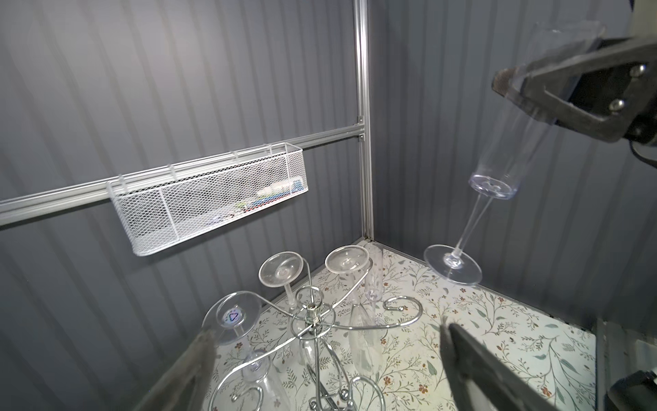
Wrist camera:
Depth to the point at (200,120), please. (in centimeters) 53.5 cm
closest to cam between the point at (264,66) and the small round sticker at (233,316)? The small round sticker at (233,316)
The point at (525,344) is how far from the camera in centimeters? 55.2 cm
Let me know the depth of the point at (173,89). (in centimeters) 48.7 cm
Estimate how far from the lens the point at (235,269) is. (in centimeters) 68.0 cm
